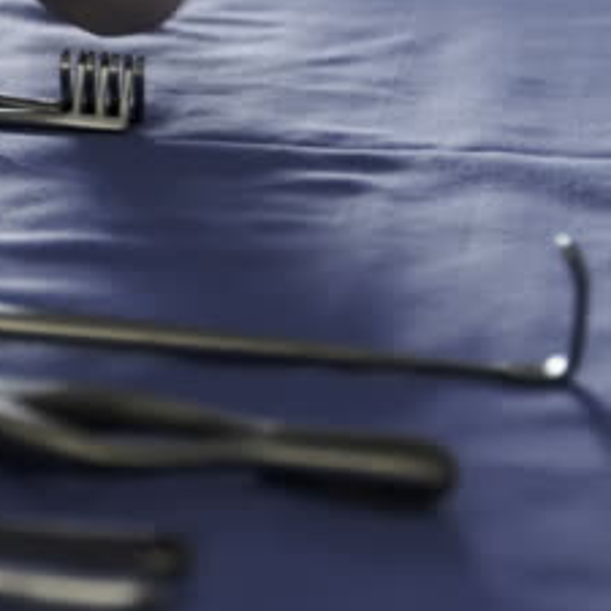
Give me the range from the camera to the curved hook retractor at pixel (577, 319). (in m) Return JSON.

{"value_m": 0.501}

